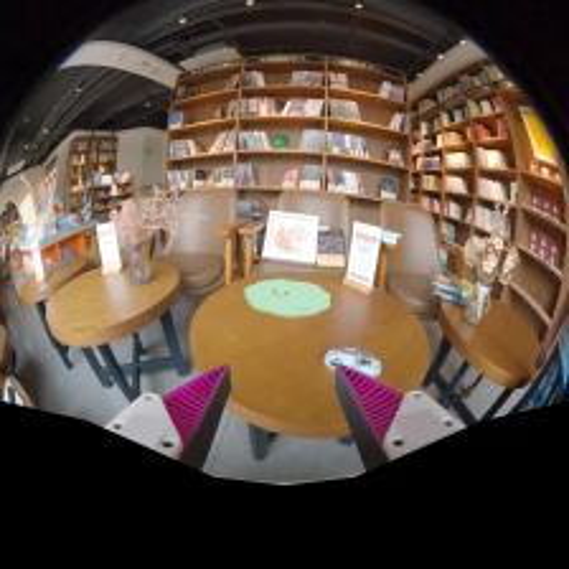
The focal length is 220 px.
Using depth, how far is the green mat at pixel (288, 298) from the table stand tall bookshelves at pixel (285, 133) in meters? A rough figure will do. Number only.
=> 2.2
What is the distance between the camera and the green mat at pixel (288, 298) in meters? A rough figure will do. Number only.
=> 0.6
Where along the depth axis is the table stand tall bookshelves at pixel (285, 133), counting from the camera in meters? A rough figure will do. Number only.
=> 2.0
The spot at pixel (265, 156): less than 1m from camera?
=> No
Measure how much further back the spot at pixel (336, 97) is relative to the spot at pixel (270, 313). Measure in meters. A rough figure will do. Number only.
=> 1.1
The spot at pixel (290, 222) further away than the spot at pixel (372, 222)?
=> No
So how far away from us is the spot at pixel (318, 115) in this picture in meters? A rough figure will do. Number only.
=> 1.7
